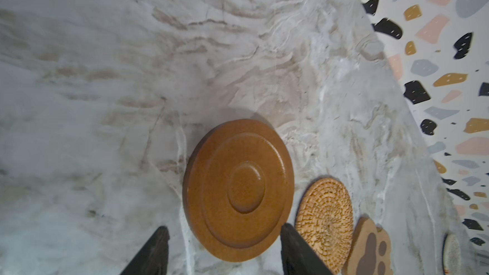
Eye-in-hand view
According to the wrist camera, the paw-print coaster at (367, 271) sits relative to the claw's center line at 7.3 in down.
The gap from the gripper tips to the tan rattan round coaster at (324, 219) is around 7.0 in.
From the fingertips, the distance to the brown disc at (239, 175) comes to 2.7 in.
